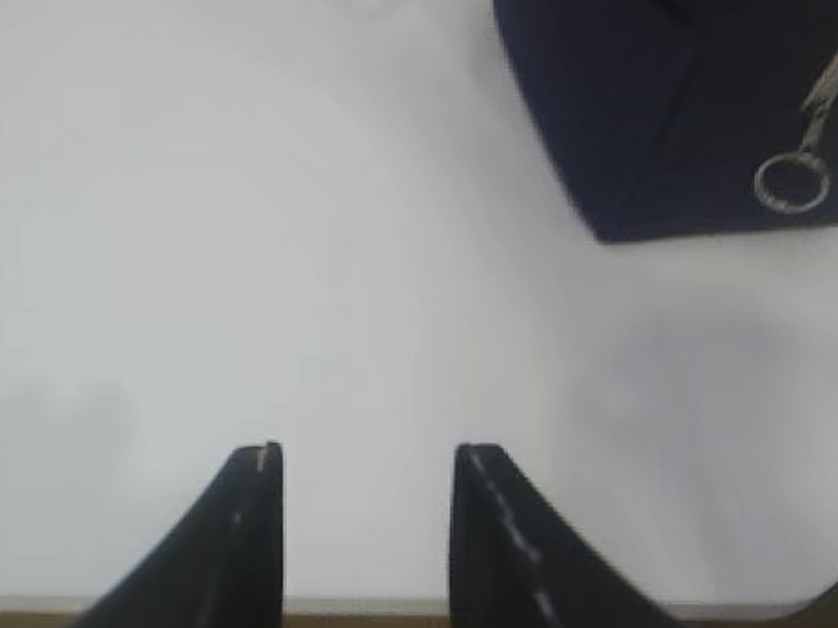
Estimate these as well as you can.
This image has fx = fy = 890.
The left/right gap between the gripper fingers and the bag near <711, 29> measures 14 cm right.
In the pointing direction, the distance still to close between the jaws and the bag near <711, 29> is 28 cm.
